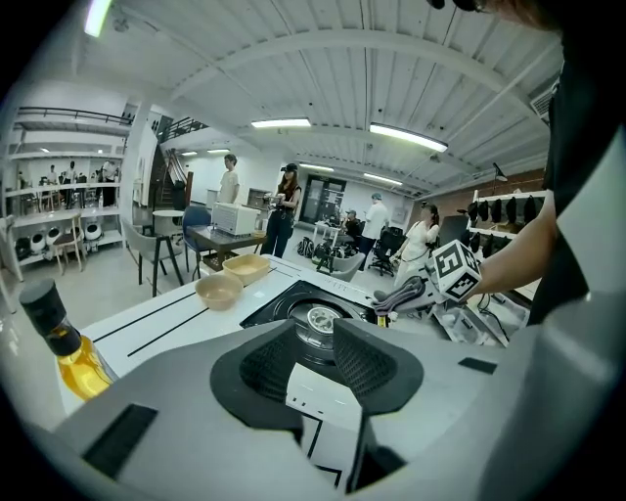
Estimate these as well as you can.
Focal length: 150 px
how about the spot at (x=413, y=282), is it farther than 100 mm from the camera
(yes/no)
Yes

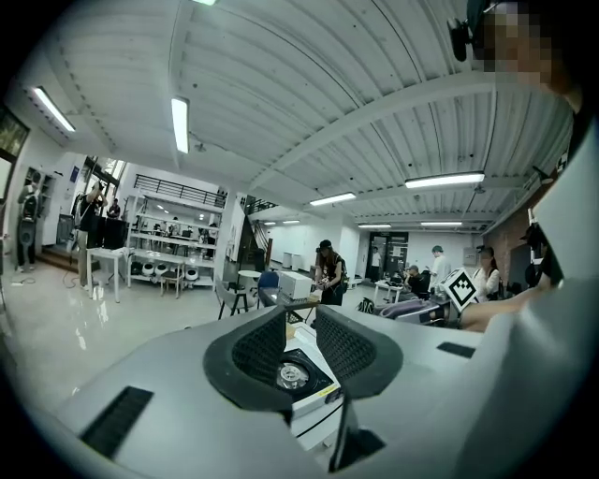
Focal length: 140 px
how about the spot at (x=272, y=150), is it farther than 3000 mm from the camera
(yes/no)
No

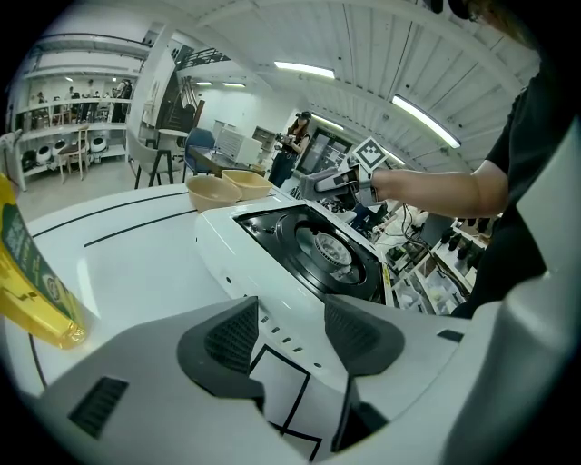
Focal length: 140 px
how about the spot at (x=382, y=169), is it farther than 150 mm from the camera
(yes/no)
Yes

